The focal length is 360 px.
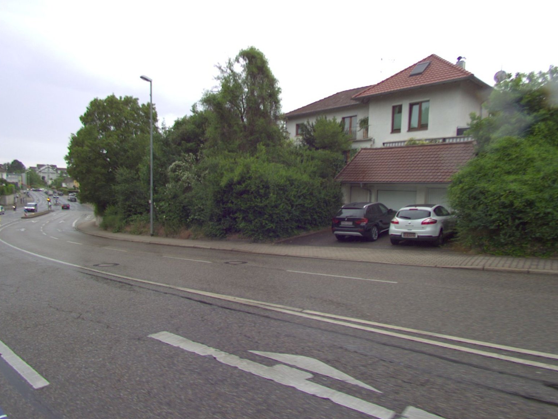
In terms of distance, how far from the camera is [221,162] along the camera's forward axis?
16529 millimetres

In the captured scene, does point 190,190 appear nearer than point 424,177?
No

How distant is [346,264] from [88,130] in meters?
31.8

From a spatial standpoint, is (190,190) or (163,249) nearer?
(163,249)

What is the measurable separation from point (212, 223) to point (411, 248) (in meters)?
10.4

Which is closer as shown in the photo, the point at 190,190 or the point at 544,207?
the point at 544,207

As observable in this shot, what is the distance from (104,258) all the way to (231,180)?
6993 mm

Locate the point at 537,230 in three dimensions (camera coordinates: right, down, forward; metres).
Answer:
(7.27, 0.58, 10.65)

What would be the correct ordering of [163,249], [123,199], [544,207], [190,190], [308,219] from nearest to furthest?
[544,207], [163,249], [308,219], [190,190], [123,199]

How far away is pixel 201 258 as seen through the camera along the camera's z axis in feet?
39.6

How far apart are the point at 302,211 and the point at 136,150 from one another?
20.2 m

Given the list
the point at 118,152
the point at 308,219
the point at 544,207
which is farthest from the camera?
the point at 118,152

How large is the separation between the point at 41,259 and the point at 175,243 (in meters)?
7.29

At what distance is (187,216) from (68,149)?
2250 centimetres

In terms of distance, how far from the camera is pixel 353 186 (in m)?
20.7

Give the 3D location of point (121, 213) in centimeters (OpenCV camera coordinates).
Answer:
(-1321, 30, 2920)

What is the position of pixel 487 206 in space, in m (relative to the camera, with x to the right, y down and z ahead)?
(6.40, -0.10, 11.53)

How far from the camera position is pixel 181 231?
22.0 metres

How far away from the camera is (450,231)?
1435 centimetres

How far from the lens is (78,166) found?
31.3 metres

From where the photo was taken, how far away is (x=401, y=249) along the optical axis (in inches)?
516

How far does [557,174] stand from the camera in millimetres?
10572

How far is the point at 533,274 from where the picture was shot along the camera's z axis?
8.86 meters
